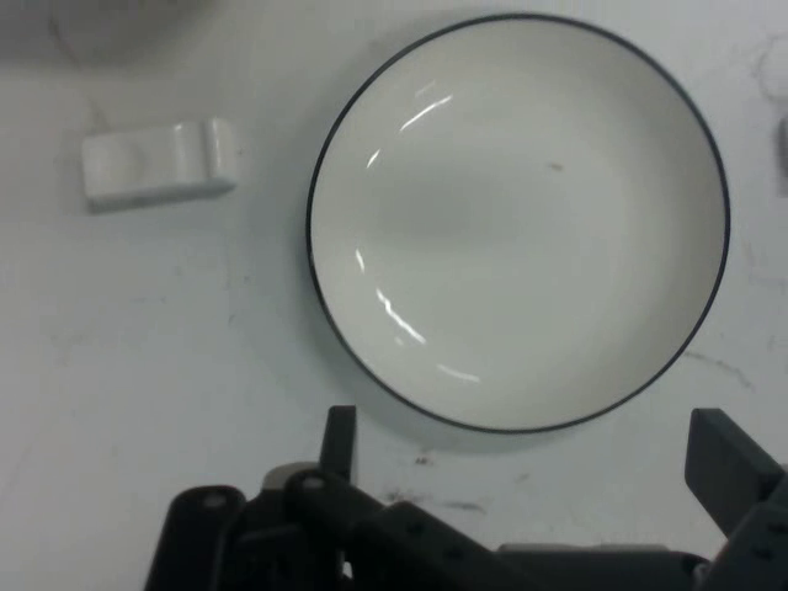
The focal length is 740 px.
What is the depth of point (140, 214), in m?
0.369
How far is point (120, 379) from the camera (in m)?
0.370
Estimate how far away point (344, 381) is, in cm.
35.7
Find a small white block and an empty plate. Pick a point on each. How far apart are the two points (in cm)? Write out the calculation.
Small white block: pixel (159, 160), depth ≈ 35.8 cm
Empty plate: pixel (518, 222), depth ≈ 34.6 cm
Gap across the image ≈ 17.3 cm
Depth gap = 35.8 - 34.6 = 1.2 cm
Total distance = sqrt(gap across the image^2 + depth gap^2) = sqrt(17.3^2 + 1.2^2) = 17.3 cm
